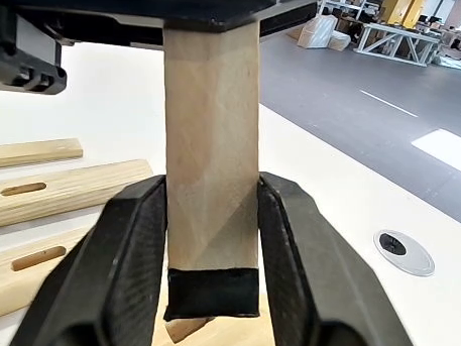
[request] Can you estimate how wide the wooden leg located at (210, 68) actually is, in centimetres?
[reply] The wooden leg located at (210, 68): about 2.8 cm.
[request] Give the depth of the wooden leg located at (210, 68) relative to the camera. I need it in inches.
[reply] 3.5 in or so.
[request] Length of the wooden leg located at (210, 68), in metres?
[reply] I'd guess 0.084 m.
